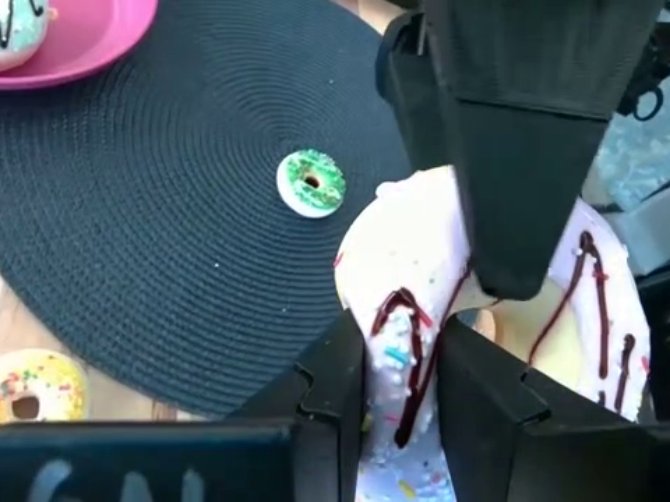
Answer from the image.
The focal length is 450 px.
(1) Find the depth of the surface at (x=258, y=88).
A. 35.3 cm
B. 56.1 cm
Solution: A
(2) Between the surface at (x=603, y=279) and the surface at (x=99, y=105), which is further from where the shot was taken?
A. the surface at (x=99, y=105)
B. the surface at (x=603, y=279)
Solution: A
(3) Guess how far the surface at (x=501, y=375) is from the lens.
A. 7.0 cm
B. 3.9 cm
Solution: A
